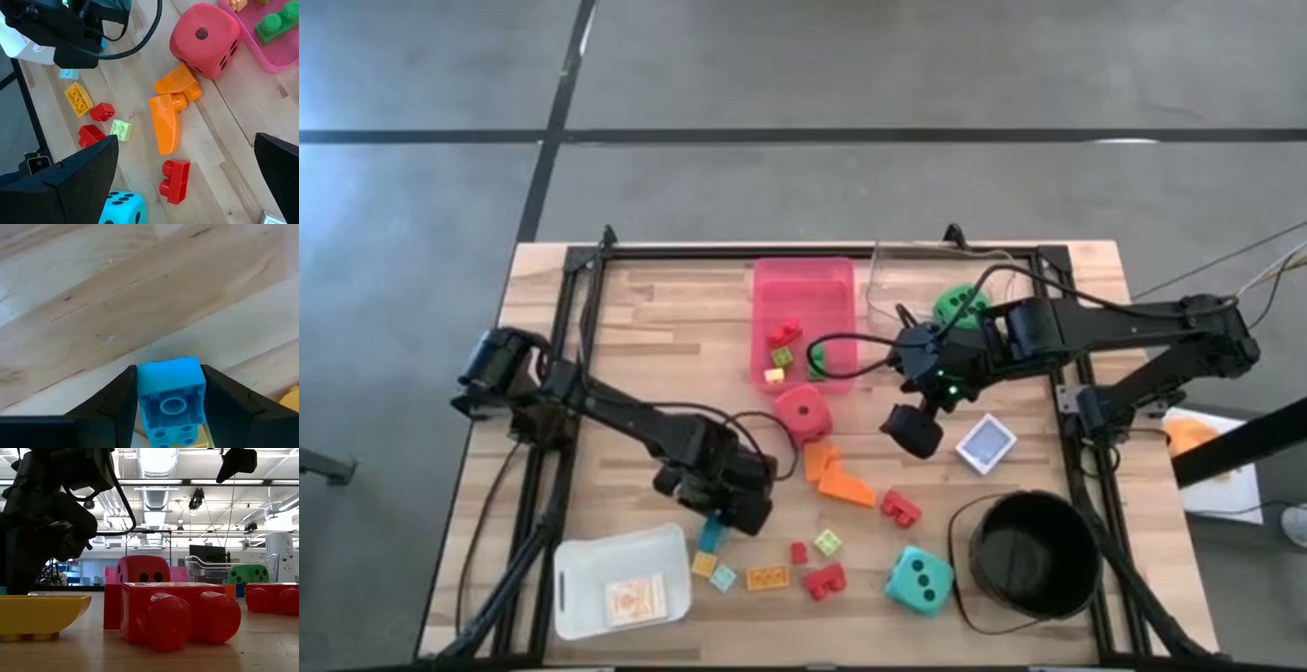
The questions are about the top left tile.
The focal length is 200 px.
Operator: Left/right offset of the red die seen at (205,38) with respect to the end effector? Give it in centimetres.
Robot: Right 3.3 centimetres.
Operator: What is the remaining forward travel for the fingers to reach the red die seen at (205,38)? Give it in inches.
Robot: Approx. 7.5 inches.
